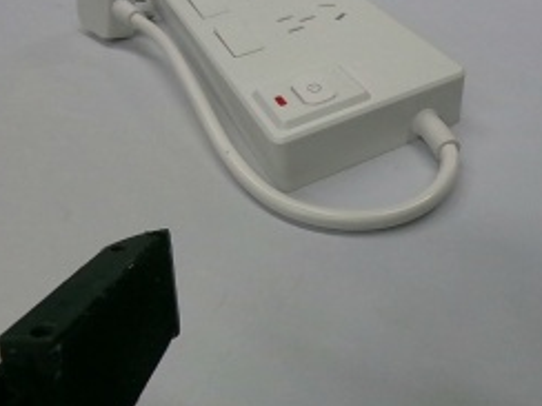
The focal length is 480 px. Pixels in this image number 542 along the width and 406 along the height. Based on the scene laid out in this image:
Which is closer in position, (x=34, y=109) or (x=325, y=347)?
(x=325, y=347)

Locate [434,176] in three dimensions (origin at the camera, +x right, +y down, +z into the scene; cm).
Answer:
(6.4, -1.0, 18.2)

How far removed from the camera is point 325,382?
13.3 centimetres

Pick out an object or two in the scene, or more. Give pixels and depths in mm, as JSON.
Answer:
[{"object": "switch", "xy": [312, 92], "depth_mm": 186}]

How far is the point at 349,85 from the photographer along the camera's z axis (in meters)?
0.19

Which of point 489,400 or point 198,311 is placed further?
point 198,311

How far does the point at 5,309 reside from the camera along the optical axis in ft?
0.55

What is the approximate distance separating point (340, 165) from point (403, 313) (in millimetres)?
68

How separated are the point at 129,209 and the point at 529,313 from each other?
0.479 ft

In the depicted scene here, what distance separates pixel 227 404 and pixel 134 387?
2.29 inches

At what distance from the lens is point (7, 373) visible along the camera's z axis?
0.208 ft

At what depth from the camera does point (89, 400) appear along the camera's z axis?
0.07m

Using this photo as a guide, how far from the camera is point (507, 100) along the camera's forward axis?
20.8 cm

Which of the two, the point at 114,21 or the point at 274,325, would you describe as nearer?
the point at 274,325

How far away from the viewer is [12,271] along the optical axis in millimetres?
179

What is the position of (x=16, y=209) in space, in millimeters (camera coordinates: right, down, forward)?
(-98, 3, 201)

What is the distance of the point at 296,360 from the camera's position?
13.9 centimetres

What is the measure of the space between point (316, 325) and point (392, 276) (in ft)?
0.10
